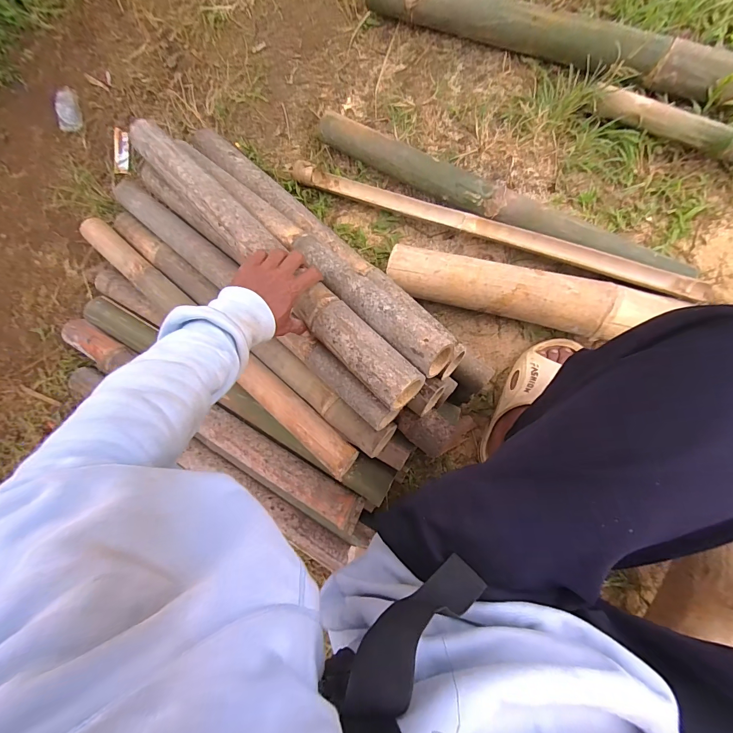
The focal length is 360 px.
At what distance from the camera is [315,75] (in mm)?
736

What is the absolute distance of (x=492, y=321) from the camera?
2.186ft

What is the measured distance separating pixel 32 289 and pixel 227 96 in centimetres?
62.4

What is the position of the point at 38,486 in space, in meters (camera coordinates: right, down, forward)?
(-0.193, 0.070, 0.211)

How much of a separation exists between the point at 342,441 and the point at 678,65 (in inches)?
31.22

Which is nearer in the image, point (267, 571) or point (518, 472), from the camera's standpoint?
point (267, 571)

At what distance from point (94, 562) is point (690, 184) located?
89.6cm

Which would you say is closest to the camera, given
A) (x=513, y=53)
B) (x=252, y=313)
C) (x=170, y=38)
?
(x=252, y=313)

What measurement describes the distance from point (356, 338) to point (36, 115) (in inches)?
37.56

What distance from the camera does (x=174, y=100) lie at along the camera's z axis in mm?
771

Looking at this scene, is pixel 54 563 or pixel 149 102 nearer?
pixel 54 563

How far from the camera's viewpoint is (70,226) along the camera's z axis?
813 millimetres

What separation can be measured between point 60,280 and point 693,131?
125.5 cm

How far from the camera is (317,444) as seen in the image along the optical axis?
54.2cm

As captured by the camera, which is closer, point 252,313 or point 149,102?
point 252,313

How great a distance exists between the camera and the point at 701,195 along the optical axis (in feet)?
1.97

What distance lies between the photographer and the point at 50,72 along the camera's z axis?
79.6 centimetres

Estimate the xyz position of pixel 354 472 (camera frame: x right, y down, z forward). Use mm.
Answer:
(-21, 178, 603)

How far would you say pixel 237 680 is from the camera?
144 millimetres

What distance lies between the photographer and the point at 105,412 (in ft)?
0.85

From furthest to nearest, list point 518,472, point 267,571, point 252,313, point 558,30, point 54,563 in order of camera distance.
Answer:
point 558,30
point 252,313
point 518,472
point 267,571
point 54,563

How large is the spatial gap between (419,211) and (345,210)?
0.16 metres

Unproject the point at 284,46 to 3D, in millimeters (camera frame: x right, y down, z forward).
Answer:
(-169, -662, 744)
